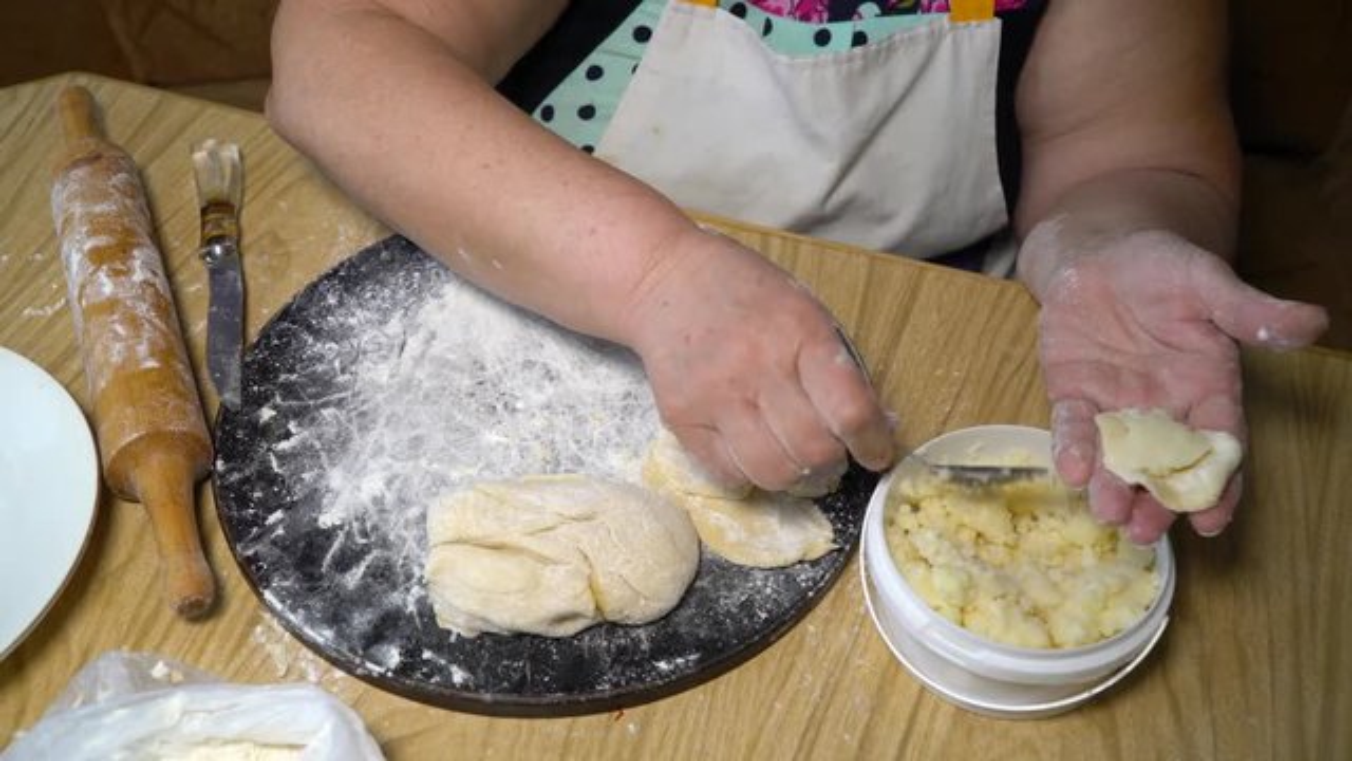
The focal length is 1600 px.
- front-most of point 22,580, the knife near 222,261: Point 22,580.
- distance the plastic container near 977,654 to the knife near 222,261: 580 millimetres.
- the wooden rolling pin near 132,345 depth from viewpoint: 1017 millimetres.
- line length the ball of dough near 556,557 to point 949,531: 234 millimetres.
